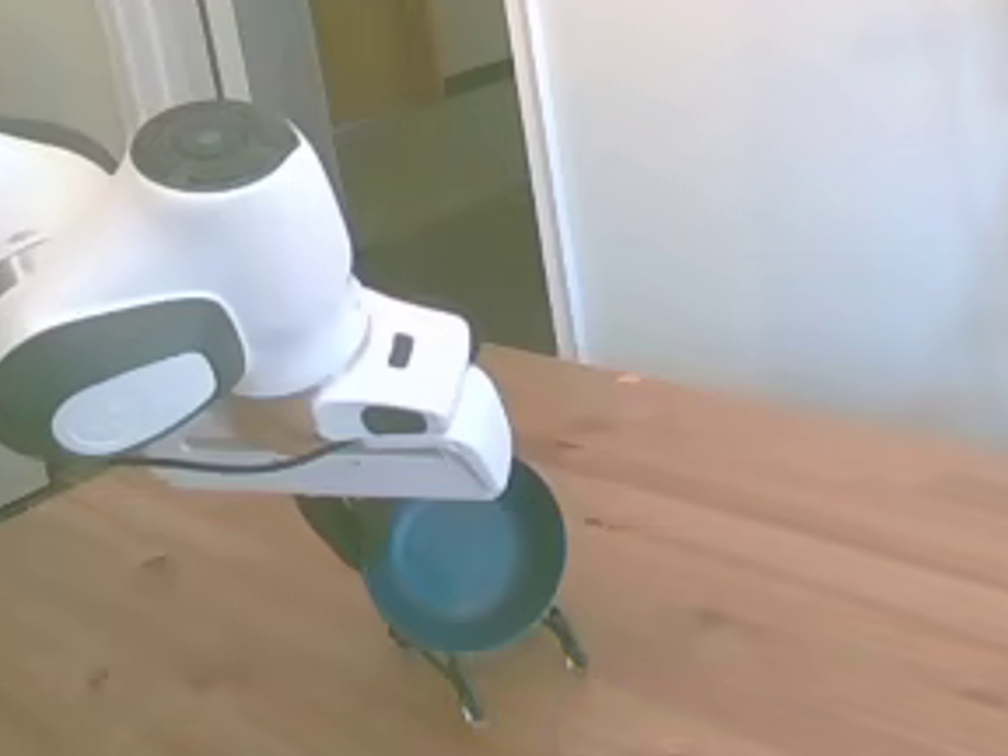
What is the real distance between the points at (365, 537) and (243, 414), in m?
0.16
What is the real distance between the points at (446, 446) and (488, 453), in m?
0.02
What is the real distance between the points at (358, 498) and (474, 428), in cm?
11.0
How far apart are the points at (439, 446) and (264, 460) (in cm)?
9.9
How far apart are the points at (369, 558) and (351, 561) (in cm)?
1.3
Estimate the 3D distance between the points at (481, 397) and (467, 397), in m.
0.01
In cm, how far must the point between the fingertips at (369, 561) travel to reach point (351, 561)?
2.1
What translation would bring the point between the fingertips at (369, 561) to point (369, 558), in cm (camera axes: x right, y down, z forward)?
0.4, -0.9, -2.4
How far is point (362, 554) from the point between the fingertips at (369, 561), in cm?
2.8
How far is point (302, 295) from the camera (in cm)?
62.3
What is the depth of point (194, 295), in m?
0.59
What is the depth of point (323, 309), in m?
0.64
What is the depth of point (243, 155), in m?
0.59
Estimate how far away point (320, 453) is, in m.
0.73
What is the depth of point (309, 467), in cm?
73.9
